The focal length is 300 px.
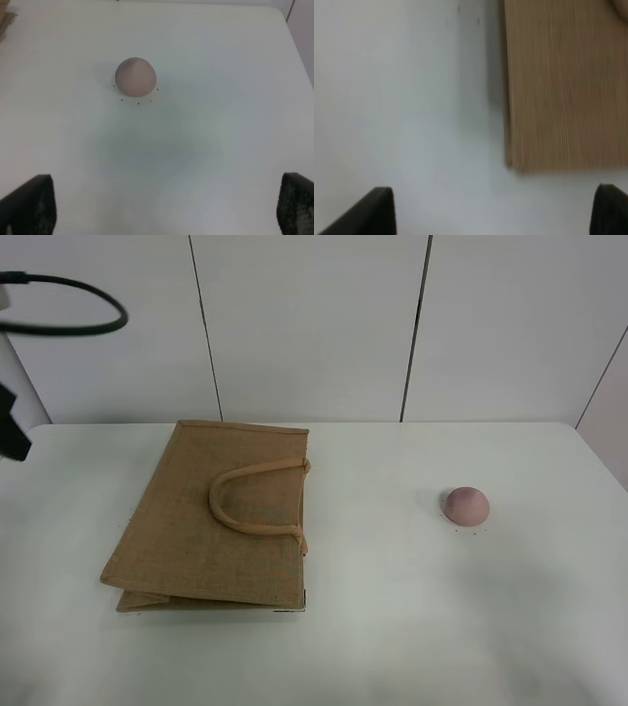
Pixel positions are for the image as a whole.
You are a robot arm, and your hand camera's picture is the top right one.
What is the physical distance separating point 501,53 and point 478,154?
125 mm

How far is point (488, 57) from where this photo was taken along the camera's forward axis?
0.37 metres

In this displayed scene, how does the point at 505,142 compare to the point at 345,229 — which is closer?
the point at 345,229

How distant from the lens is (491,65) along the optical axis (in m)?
0.37

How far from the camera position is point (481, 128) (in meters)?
0.37

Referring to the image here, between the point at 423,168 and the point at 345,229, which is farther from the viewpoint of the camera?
the point at 423,168

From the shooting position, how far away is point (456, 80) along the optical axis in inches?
14.57

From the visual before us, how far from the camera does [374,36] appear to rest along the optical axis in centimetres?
37.3

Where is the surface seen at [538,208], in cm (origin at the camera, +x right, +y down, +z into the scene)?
(8.2, 11.0, 37.2)

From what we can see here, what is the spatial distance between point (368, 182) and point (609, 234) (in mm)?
329

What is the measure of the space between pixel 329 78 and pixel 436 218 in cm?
21.5

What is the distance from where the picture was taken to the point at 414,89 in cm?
37.3

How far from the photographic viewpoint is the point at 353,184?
38.2 centimetres

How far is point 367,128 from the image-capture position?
378 mm

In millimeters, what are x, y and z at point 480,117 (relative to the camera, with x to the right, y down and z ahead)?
(11, 0, 371)

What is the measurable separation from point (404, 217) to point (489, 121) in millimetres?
156
